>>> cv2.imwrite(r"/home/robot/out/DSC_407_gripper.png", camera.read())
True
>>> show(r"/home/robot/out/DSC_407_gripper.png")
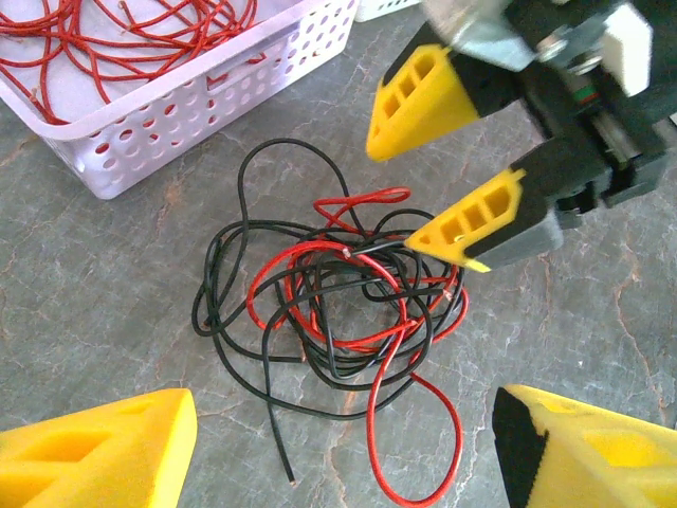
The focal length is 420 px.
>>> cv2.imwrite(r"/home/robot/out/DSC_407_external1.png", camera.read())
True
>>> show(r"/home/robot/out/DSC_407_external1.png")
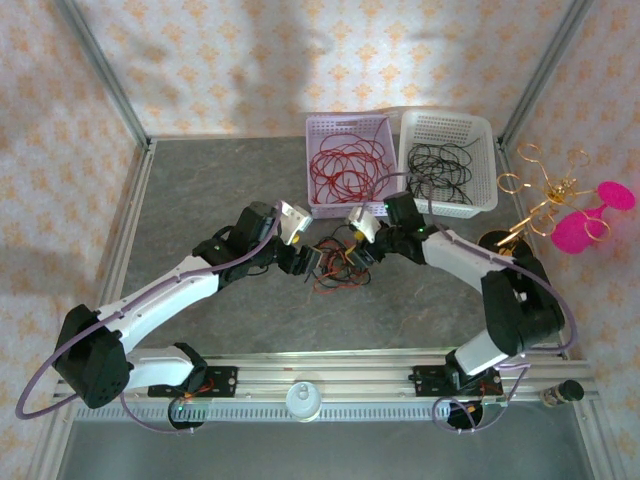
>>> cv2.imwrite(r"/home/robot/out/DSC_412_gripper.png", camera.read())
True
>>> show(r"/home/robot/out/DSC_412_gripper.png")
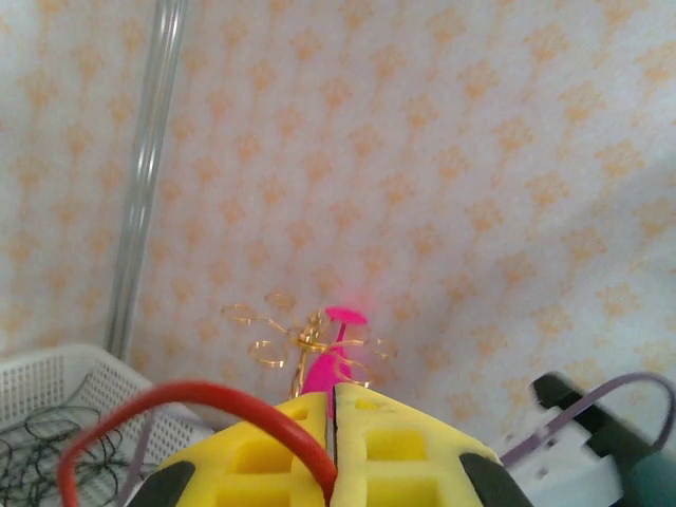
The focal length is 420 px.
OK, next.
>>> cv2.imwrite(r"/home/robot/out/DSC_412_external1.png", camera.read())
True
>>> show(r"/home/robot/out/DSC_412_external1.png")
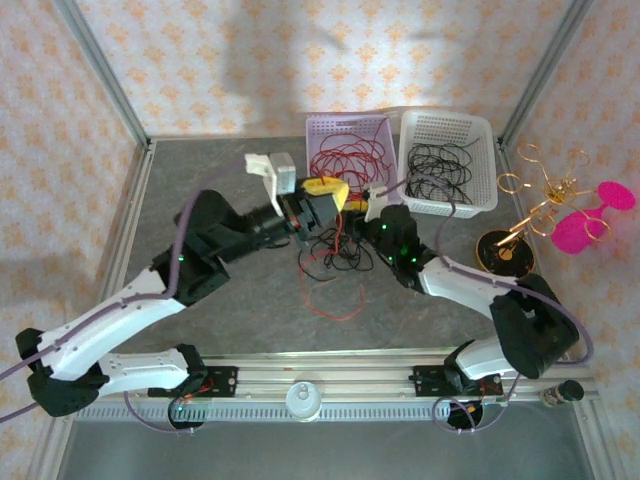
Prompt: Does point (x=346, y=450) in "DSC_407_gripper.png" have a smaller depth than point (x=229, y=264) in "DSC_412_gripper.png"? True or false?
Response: true

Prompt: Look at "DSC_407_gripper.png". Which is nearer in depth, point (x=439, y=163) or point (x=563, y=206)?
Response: point (x=563, y=206)

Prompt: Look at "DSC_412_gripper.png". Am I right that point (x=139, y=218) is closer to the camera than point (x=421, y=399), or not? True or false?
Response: false

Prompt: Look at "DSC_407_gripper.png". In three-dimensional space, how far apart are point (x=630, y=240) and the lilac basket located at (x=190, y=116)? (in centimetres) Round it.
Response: 36

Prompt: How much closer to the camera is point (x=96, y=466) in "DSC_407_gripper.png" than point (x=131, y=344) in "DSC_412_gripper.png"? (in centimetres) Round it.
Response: 83

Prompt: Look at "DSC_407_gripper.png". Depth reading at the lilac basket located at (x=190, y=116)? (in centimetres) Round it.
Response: 26

